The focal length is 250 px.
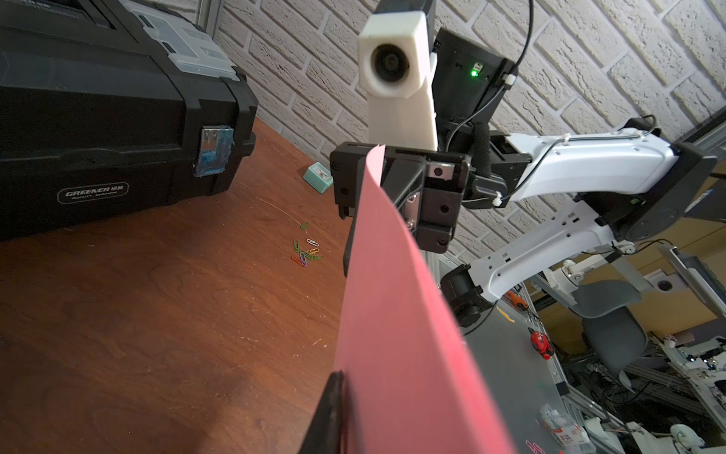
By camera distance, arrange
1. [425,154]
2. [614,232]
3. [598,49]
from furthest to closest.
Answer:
1. [598,49]
2. [614,232]
3. [425,154]

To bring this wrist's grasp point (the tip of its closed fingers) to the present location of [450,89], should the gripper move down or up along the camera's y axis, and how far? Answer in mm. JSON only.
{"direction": "up", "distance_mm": 173}

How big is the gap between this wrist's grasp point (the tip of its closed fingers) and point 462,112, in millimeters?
245

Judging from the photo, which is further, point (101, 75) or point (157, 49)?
point (157, 49)

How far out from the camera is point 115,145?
0.261 meters

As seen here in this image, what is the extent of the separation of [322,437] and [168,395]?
28.6cm

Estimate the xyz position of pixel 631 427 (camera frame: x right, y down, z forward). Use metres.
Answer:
(0.778, 0.512, 0.719)

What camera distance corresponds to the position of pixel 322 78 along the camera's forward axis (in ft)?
2.047

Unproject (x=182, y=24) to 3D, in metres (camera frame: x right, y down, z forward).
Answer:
(-0.243, -0.273, 0.354)

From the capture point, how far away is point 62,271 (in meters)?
0.269

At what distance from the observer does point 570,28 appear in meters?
0.486

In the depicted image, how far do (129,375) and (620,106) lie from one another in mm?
907

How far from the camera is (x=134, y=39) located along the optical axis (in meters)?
0.276

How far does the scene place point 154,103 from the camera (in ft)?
0.864

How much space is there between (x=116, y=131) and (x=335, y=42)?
19.38 inches

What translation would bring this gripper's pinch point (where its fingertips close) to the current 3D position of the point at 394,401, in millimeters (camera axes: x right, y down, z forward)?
(8, -16, -40)

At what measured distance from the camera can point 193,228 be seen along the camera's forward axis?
0.379 meters

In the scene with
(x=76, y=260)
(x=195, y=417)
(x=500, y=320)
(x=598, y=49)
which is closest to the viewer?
(x=195, y=417)

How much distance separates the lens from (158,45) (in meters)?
0.294

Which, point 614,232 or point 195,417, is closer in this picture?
point 195,417

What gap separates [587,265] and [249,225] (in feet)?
4.439

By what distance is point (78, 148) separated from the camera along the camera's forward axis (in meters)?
0.239

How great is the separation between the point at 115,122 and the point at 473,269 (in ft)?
1.711

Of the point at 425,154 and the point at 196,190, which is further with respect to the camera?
the point at 196,190

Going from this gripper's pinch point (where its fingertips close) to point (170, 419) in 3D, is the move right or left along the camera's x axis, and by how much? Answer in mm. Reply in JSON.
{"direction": "left", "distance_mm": 183}

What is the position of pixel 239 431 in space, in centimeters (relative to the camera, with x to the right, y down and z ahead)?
(-12.5, 19.7, 27.1)

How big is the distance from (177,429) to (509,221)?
2.569 ft
